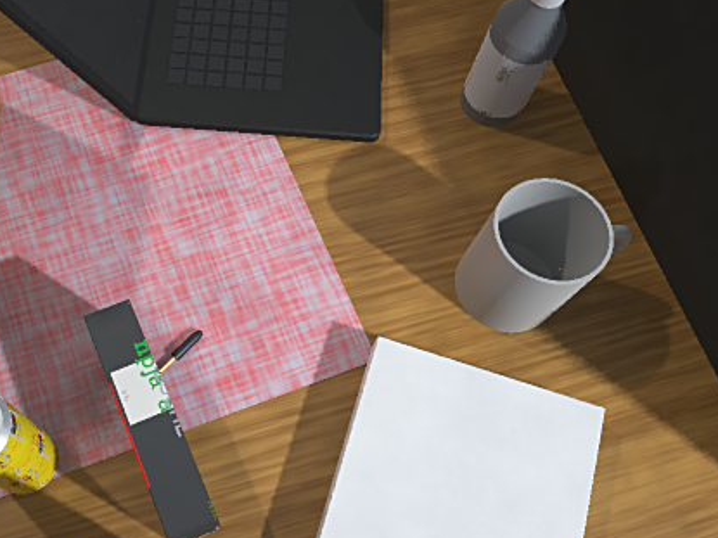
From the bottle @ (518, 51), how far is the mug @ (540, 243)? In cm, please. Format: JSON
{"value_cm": 16.4}
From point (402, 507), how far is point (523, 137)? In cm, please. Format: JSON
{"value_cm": 38.8}
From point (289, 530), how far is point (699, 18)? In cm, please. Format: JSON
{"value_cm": 57.0}
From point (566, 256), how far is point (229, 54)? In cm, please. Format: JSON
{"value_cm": 37.2}
